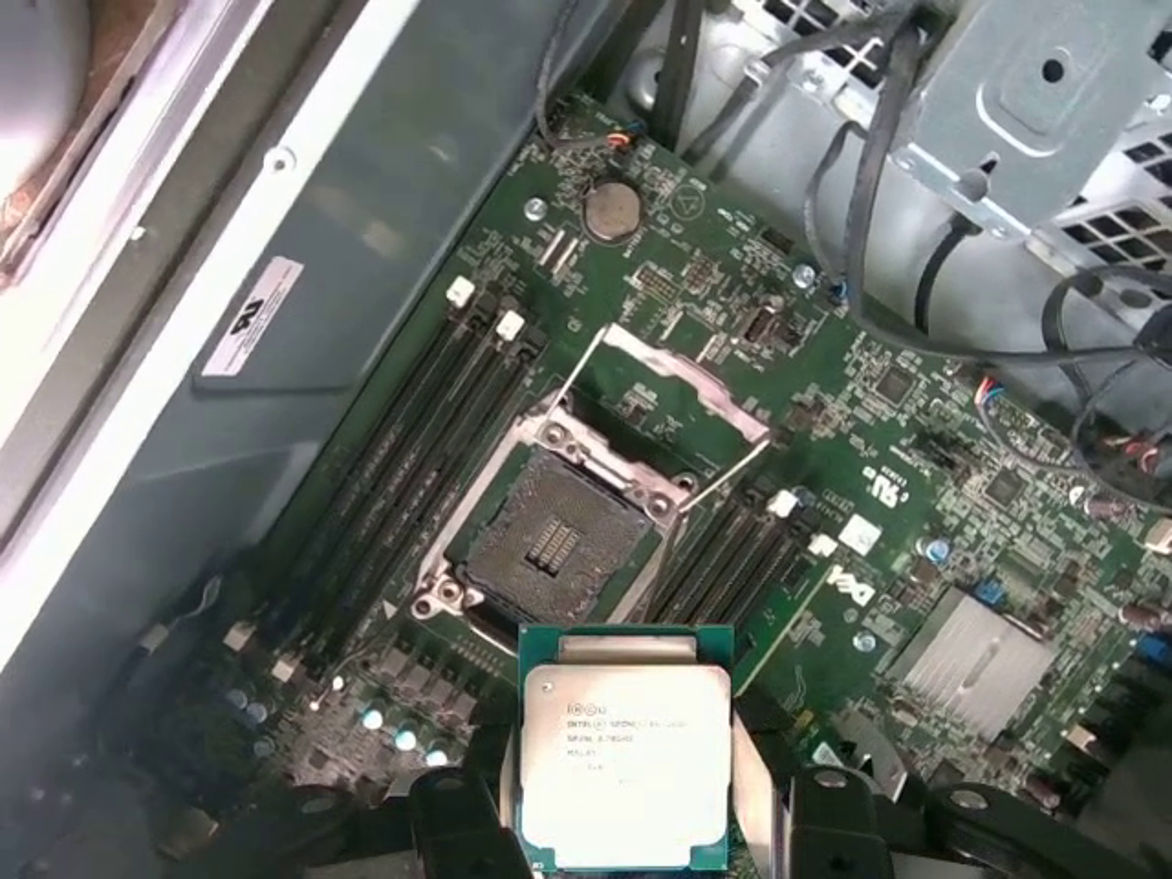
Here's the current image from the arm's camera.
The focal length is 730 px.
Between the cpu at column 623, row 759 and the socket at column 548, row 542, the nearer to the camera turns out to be the cpu.
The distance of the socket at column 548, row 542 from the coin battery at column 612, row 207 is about five inches.
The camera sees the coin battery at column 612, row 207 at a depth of ten inches.
